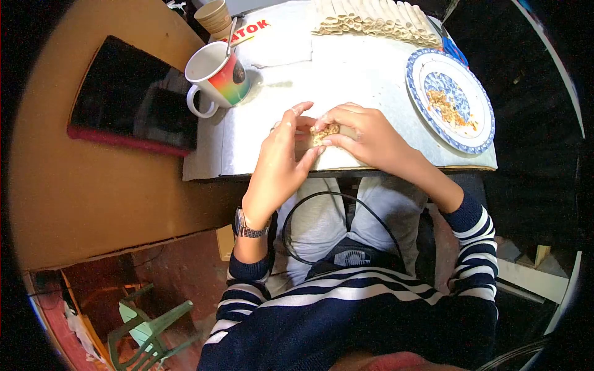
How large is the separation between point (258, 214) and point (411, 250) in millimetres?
385

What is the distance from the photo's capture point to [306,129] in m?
0.26

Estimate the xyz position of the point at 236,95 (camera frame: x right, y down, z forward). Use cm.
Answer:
(-9.9, -15.1, 27.5)

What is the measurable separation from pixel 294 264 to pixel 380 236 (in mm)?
214

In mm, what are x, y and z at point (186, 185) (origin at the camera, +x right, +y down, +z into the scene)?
(-198, -2, 300)

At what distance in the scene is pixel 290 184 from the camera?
22.5cm

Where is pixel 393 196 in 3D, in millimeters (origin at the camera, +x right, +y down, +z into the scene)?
(205, 21, 368)

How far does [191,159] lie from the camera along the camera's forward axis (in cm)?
30.1

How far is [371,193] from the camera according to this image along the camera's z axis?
41.9cm

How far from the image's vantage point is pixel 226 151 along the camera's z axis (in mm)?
295

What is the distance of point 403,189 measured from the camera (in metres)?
0.35

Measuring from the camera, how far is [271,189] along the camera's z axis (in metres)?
0.22

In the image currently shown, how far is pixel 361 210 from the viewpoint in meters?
0.46

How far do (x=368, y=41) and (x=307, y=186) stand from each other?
330mm

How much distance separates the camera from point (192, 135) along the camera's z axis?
0.994ft
